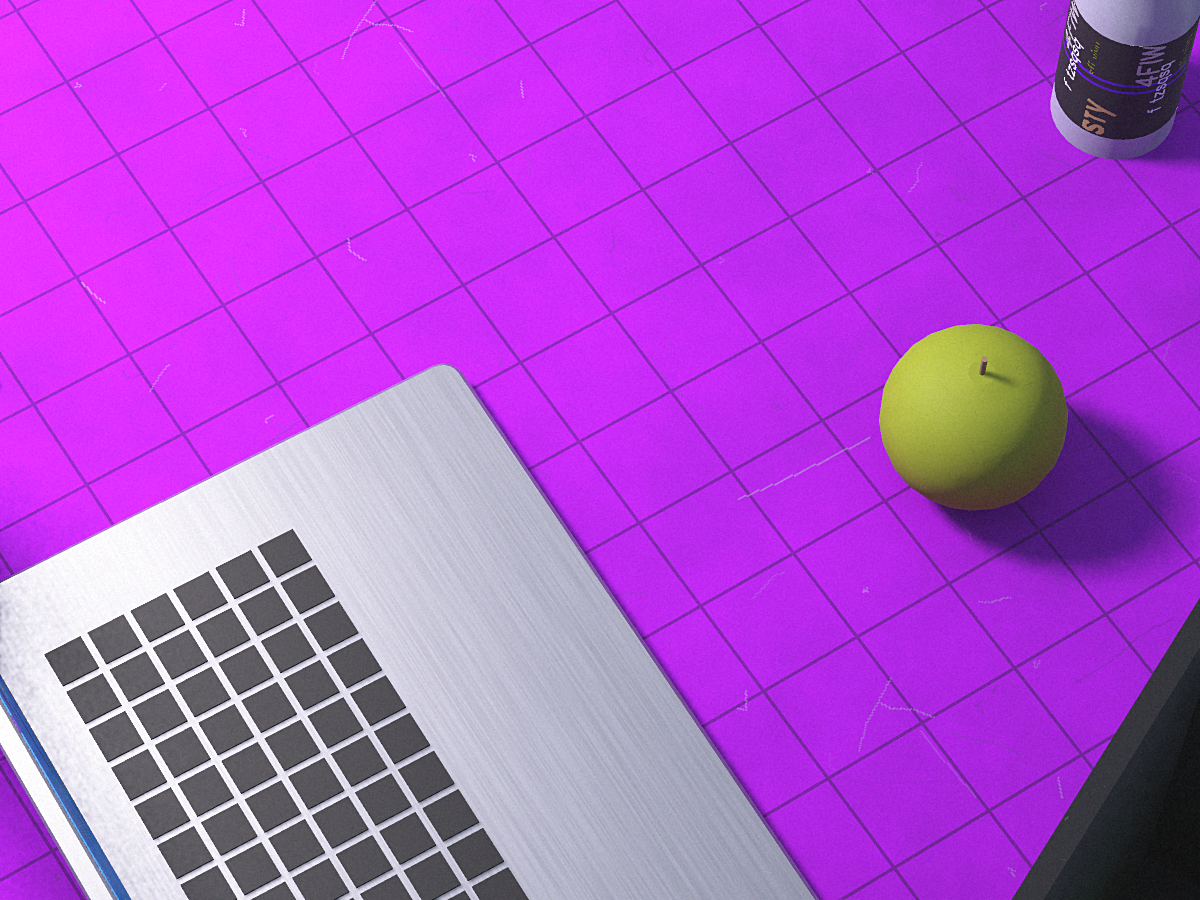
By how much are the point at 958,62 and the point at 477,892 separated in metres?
0.447

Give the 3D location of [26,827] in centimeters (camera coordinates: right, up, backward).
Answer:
(-22.2, -14.6, -149.6)

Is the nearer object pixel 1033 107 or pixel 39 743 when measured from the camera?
pixel 39 743

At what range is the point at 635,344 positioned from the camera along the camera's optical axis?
1.610 m

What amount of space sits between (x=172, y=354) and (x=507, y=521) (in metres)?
0.164

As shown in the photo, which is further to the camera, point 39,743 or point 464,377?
point 464,377

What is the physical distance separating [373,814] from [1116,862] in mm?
287

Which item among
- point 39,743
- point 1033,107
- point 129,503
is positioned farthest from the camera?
point 1033,107

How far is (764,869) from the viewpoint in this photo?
147.9 cm

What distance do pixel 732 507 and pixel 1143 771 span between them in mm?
289

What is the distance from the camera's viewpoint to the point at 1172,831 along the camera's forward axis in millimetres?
1465

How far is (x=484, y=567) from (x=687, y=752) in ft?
0.373

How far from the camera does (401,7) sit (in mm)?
1695

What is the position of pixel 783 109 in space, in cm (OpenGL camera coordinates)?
(7.9, 14.7, -167.1)

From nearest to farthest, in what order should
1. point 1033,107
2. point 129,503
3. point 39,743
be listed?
point 39,743 → point 129,503 → point 1033,107

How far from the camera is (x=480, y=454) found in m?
1.569

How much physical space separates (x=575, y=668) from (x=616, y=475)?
0.316ft

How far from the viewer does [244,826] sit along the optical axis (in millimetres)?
1483

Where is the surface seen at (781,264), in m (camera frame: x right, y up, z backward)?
(0.076, 0.078, -1.631)

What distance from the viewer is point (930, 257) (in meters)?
1.634

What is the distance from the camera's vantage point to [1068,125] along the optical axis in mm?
1657

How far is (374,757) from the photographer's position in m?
1.499
